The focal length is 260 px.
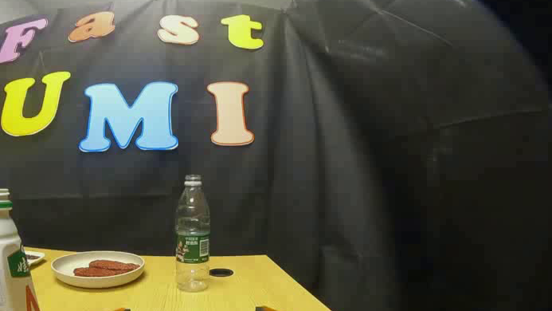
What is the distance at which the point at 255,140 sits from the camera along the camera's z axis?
3.319 feet

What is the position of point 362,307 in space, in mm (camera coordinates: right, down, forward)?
(283, 455, 599)

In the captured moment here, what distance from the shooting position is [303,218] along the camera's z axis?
89.5 cm

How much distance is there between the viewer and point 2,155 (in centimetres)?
60.9

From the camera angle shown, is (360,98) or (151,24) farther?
(151,24)

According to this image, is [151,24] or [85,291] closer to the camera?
[85,291]

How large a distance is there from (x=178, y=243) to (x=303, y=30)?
1141 mm

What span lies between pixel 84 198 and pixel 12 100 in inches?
25.85

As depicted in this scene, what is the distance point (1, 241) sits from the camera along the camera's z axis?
3.53 inches

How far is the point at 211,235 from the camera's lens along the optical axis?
858 millimetres

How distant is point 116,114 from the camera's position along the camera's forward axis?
2.737 ft

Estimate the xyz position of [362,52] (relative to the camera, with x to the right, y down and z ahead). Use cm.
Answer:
(29.3, -37.9, 73.4)

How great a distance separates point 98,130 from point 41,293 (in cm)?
71.8

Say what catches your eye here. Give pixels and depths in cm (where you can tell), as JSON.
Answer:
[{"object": "clear water bottle", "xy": [192, 235]}, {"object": "plate", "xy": [98, 269], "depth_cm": 37.1}]

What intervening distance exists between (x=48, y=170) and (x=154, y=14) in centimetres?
97.9

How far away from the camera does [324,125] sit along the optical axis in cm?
93.4

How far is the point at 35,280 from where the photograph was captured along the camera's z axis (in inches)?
11.05

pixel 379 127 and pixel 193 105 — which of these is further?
pixel 193 105
